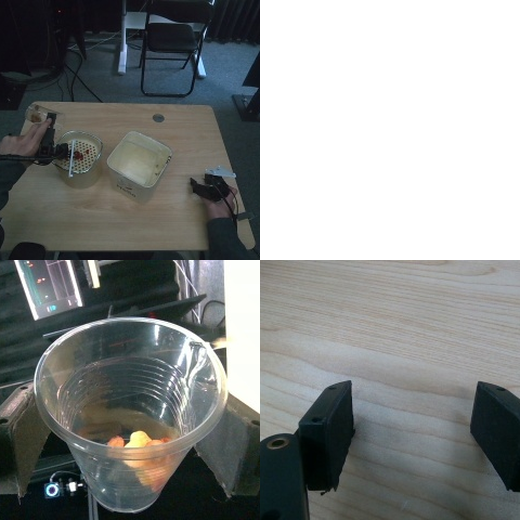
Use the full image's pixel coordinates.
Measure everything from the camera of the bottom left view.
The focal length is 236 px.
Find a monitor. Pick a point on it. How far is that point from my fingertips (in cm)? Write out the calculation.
Where the fingertips would meet: at (116, 405), depth ≈ 11.4 cm
Monitor: at (48, 287), depth ≈ 164.3 cm
Ahead = object depth − fingertip depth = 164.3 − 11.4 = 152.9 cm
Right of the fingertips ≈ -34.9 cm
Down from the fingertips ≈ -72.7 cm
Total distance = √(ahead² + right² + down²) = √(152.9² + (-34.9)² + (-72.7)²) = 172.9 cm
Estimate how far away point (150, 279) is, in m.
2.005
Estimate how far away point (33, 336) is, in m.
2.119
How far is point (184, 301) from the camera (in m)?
1.449
